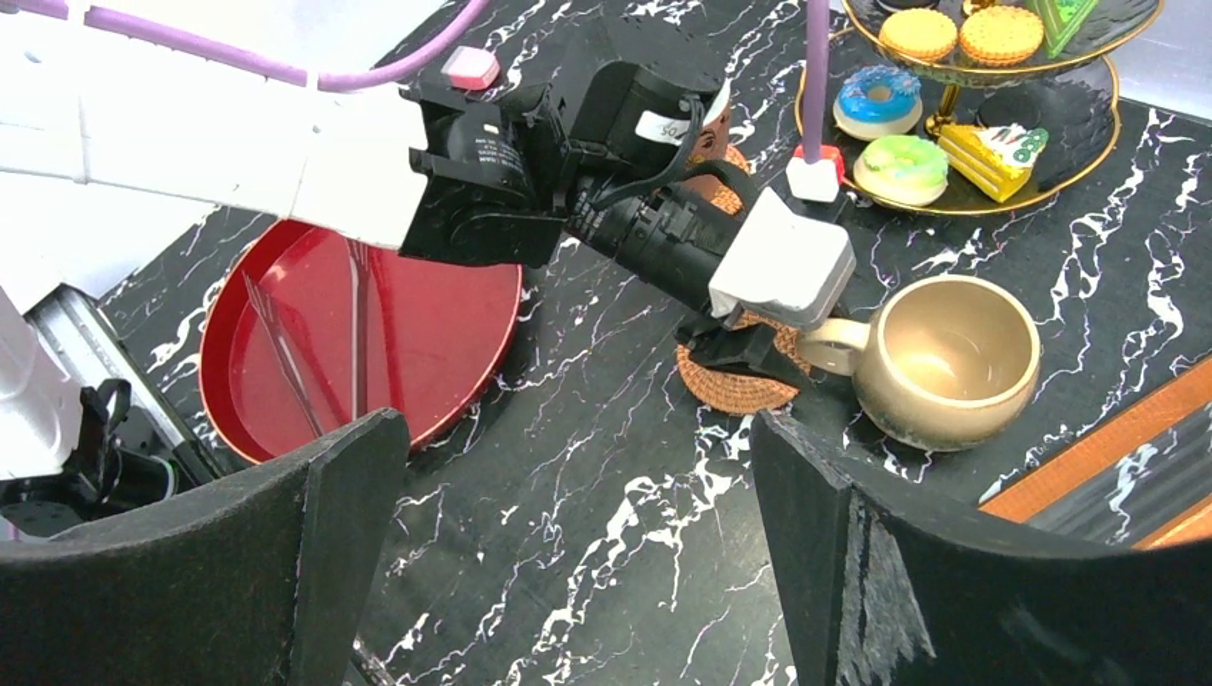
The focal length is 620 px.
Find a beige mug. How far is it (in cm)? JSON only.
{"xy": [941, 360], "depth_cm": 41.9}
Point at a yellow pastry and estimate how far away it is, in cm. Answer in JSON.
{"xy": [1004, 29], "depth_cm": 40.1}
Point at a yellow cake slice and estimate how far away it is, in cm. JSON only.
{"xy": [991, 153], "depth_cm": 46.3}
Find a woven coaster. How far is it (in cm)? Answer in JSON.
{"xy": [733, 393], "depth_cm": 45.1}
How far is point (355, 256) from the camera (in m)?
0.574
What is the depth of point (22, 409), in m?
0.346
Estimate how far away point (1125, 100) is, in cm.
50.4
